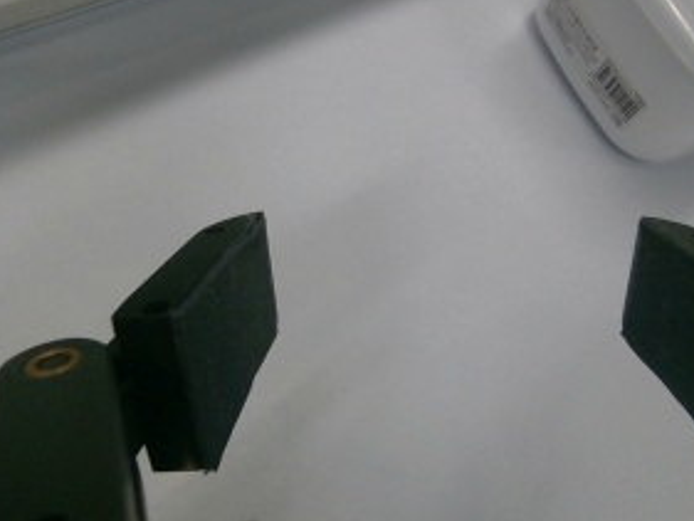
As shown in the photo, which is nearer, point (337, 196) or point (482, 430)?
point (482, 430)

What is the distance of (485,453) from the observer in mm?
171

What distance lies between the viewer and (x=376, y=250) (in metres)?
0.192

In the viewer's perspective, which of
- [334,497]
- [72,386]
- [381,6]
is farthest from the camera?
[381,6]

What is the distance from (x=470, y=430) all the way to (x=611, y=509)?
0.057 m

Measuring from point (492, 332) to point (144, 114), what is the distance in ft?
0.476

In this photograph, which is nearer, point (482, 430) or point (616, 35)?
point (482, 430)

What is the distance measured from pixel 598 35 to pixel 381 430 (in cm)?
17.9

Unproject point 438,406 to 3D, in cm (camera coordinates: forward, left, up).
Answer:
(17.5, -3.1, -4.8)

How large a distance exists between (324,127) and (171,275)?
0.136 m

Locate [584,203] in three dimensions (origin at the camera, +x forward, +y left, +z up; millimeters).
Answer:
(218, -101, 24)

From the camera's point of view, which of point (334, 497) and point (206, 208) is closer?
point (334, 497)

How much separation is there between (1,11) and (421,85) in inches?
5.82

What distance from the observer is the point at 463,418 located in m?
0.174

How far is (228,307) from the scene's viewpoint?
0.089m

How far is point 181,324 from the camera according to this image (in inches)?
2.94

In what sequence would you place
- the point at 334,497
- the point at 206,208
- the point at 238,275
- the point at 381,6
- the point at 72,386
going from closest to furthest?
1. the point at 72,386
2. the point at 238,275
3. the point at 334,497
4. the point at 206,208
5. the point at 381,6

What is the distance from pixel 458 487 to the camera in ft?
0.543

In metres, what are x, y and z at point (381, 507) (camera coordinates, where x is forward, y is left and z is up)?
(0.160, -0.011, -0.074)

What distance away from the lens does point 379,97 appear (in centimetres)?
21.8

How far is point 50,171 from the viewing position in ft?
0.599

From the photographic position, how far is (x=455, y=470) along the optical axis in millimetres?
168

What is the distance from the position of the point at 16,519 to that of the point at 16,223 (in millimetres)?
144
